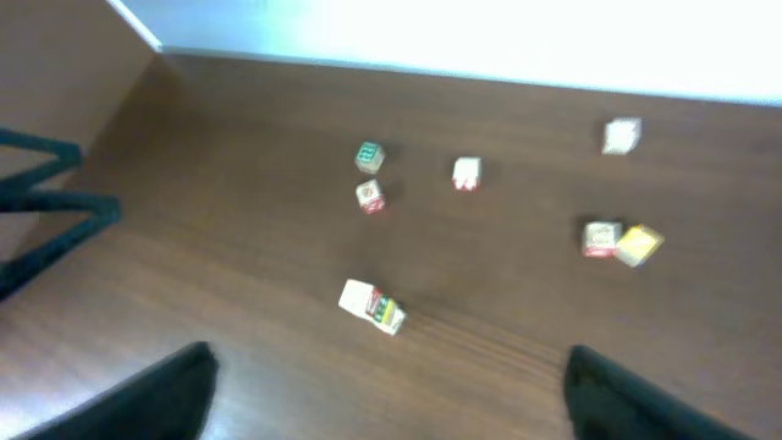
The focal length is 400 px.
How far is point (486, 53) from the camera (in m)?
0.602
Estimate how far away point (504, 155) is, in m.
0.579
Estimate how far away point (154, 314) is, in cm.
62.0
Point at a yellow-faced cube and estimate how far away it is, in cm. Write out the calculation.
Pixel: (642, 240)
Edge pixels: (623, 261), (650, 230)
Size in pixels = √((650 − 623)² + (261 − 230)²) = 41 px
Real size ≈ 4.7 cm
Depth = focal length × real size ÷ size in pixels = 400 × 4.7 ÷ 41 = 45.9 cm
